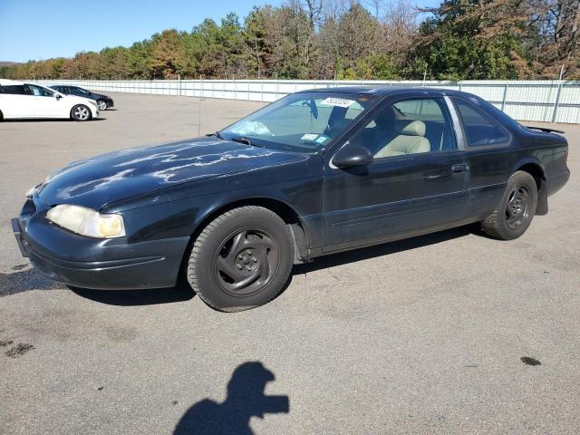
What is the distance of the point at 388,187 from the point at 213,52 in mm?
66864

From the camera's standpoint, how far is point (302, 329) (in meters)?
3.15

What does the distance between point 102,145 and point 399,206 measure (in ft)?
33.1

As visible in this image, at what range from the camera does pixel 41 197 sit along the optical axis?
3443 millimetres

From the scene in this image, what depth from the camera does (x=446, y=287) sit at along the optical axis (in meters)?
3.85

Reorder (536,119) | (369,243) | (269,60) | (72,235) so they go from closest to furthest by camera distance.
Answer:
1. (72,235)
2. (369,243)
3. (536,119)
4. (269,60)

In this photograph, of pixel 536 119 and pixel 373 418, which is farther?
pixel 536 119

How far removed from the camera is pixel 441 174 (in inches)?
165

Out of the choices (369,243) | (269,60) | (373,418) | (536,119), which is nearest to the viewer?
(373,418)

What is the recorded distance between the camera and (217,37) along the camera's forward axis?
216ft

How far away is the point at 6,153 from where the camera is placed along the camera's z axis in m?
10.5

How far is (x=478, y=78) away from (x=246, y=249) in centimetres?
3181

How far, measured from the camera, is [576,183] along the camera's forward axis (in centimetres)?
823

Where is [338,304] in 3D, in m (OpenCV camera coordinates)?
(0.35, 0.63, 3.50)

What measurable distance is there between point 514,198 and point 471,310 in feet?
6.66

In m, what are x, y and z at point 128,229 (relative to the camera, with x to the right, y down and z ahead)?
(-0.97, 0.07, 2.89)

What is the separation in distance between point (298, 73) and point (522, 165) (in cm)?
4956

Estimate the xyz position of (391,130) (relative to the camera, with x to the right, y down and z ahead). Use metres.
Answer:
(0.85, -0.72, 4.02)

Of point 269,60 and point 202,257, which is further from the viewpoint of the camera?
point 269,60

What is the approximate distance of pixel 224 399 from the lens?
2.45 metres

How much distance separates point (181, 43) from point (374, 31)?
35.8 m

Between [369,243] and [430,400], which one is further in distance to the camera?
[369,243]

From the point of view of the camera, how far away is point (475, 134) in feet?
14.8
